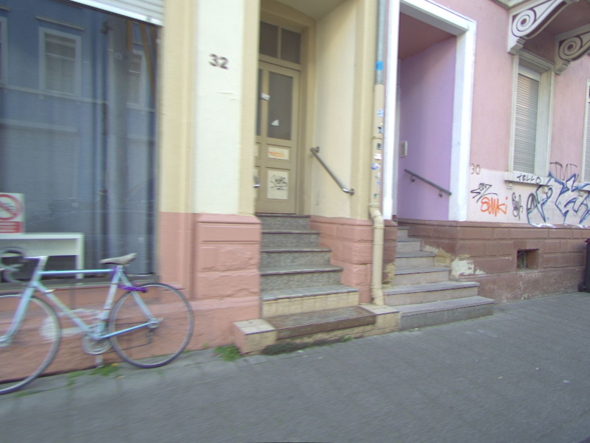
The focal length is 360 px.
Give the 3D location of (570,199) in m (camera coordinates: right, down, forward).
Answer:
(5.47, -0.43, 7.24)

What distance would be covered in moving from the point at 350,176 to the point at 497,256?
315 cm

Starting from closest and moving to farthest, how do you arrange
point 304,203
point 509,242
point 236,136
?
point 236,136, point 304,203, point 509,242

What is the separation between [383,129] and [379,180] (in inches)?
23.9

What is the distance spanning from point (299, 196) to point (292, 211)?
236mm

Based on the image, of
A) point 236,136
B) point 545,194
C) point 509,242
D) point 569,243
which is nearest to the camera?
point 236,136

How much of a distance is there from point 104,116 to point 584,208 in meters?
8.94

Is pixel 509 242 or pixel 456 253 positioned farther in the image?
pixel 509 242

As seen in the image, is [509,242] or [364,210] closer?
[364,210]

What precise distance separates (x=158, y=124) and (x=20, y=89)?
1231mm

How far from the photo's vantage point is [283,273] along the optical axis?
13.4ft

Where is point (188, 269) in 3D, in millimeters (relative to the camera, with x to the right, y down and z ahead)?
(-991, 432, 3368)

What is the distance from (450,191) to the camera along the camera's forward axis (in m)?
5.46

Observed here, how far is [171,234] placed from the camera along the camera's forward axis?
10.9 feet

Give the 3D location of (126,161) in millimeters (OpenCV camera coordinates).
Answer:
(-1758, -596, 3771)

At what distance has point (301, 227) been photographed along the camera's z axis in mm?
5144

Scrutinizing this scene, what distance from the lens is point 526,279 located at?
6306 mm

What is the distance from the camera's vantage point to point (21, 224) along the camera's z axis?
327 centimetres

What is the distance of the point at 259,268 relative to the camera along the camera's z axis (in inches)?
154

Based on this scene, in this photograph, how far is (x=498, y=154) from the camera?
19.4 feet

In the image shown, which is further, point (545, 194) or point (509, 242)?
point (545, 194)

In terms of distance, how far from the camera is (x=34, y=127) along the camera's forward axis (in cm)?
335

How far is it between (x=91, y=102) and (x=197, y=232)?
1.62 metres
